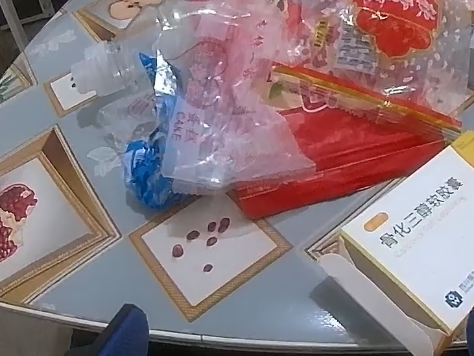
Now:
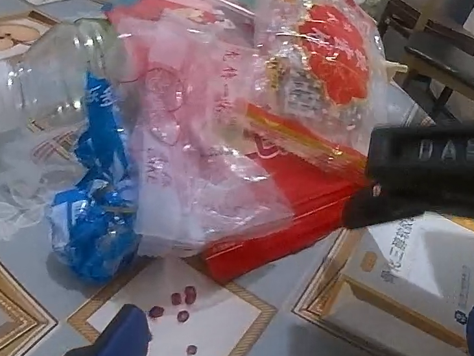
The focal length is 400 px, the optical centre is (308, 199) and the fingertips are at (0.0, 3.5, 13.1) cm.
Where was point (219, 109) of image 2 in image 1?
[246, 75]
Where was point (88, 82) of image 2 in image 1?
[143, 60]
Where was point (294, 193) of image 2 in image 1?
[332, 145]
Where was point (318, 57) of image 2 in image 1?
[368, 12]
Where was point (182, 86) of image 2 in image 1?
[226, 54]
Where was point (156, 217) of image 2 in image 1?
[176, 165]
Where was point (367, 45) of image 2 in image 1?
out of view
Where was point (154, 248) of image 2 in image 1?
[183, 188]
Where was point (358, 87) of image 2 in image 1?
[417, 37]
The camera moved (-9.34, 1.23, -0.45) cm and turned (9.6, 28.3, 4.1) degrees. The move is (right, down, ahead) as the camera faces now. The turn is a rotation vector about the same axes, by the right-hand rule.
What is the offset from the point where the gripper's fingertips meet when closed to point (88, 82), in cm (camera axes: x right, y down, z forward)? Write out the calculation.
Match in image 1: (143, 60)
Lens distortion: large, but it has little effect on this depth
With the camera's turn undone = (143, 60) rotated by (-9.6, -28.3, -4.1) degrees = (-173, 114)
Disparity in x = -173 - 88 = -261 px
Pixels from centre = -173 - 308 = -481 px
Depth = (focal length * move right - pixels from centre * move ahead) / disparity = (400 * (-9.34) - (-481) * (-0.45)) / (-261) = (-3736 - 216.45) / (-261) = -3952.45 / (-261) = 15.1 cm
Right of the camera ~ -9.6 cm
Down from the camera ~ -5.1 cm
Offset = (right, down, depth) - fingertips = (-9.6, -5.1, 15.1) - (0.0, 3.5, 13.1) = (-9.6, -8.6, 2.0) cm
Would closing now pinch that exact spot? no
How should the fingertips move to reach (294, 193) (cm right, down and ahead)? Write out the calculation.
Match in image 1: (332, 145)
Lens distortion: small
With the camera's turn undone = (332, 145) rotated by (-9.6, -28.3, -4.1) degrees = (121, 218)
Disparity in x = 121 - 294 = -173 px
Pixels from centre = 121 - 308 = -187 px
Depth = (focal length * move right - pixels from centre * move ahead) / disparity = (400 * (-9.34) - (-187) * (-0.45)) / (-173) = (-3736 - 84.15) / (-173) = -3820.15 / (-173) = 22.1 cm
Right of the camera = (x - centre x) * depth / focal length = (294 - 308) * 22.1 / 400 = -0.8 cm
Down from the camera = (y - centre y) * depth / focal length = (193 - 199) * 22.1 / 400 = -0.3 cm
Offset = (right, down, depth) - fingertips = (-0.8, -0.3, 22.1) - (0.0, 3.5, 13.1) = (-0.8, -3.8, 9.0) cm
Would closing now pinch that exact spot? no
